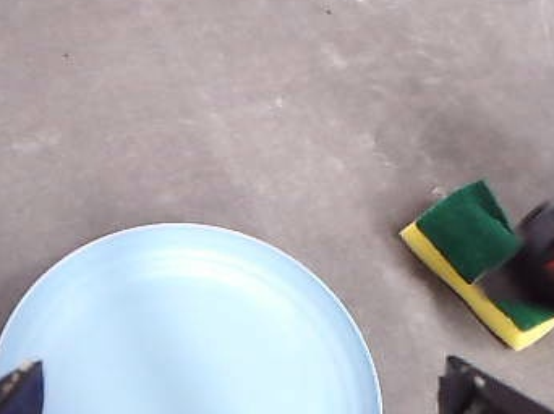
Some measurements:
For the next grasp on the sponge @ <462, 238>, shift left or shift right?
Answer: right
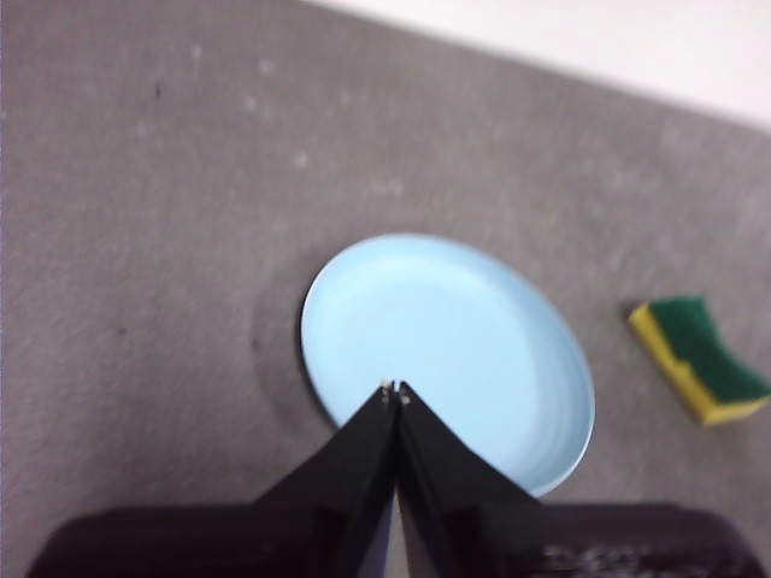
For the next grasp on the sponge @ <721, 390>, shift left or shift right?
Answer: right
